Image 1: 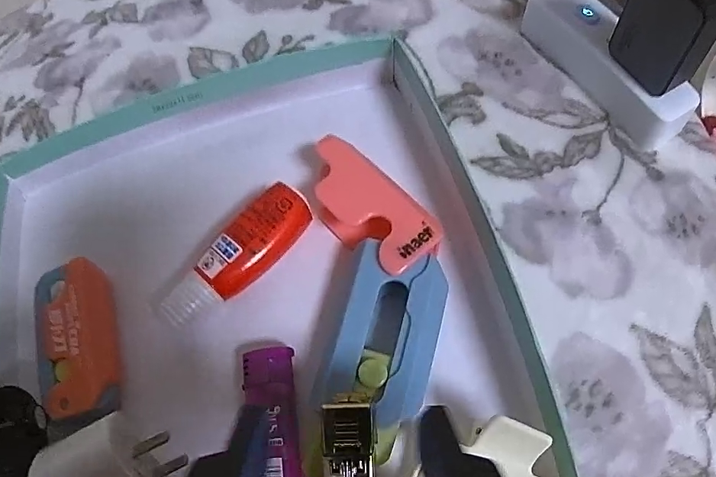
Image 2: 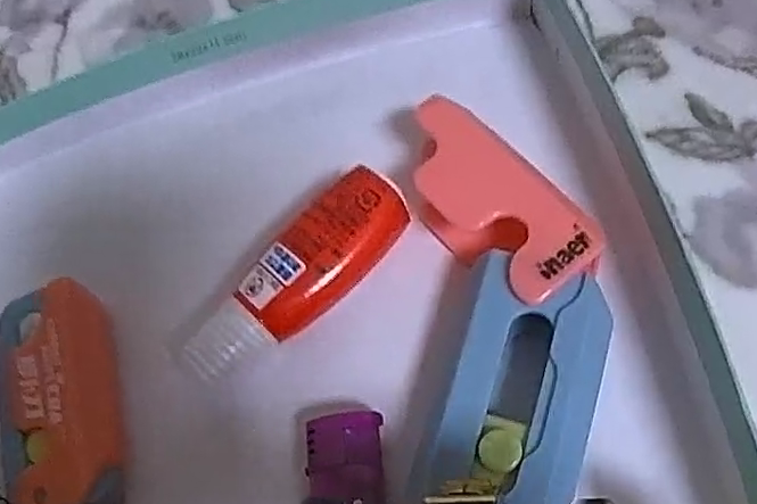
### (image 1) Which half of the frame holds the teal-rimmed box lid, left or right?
left

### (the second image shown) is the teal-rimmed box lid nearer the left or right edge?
left

